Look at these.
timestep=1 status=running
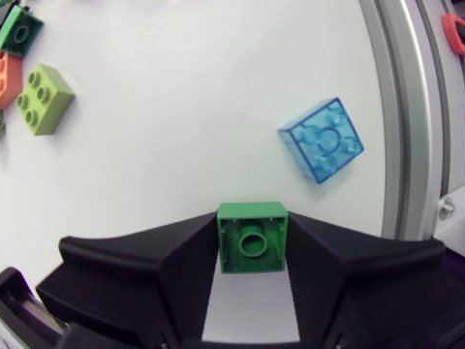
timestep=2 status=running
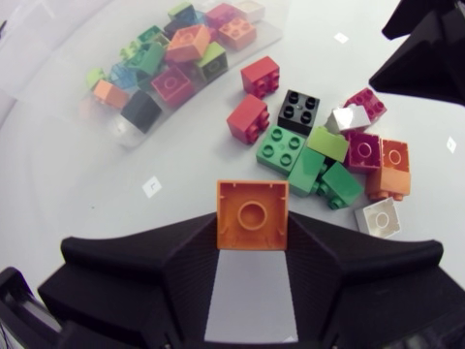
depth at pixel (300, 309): 7.0 cm.
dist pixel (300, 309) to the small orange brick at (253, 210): 4.9 cm.
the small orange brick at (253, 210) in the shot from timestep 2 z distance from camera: 10.0 cm.
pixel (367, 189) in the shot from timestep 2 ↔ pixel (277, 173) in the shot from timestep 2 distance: 8.3 cm.
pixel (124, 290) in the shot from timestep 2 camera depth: 4.0 cm.
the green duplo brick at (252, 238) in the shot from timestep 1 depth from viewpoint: 10.1 cm.
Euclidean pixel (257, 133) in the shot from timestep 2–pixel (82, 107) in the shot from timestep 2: 14.5 cm.
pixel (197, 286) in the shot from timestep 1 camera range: 7.0 cm.
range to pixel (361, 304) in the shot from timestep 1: 3.4 cm.
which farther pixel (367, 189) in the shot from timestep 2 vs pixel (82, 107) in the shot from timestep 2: Pixel (367, 189) in the shot from timestep 2.
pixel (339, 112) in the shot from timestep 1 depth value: 9.3 cm.
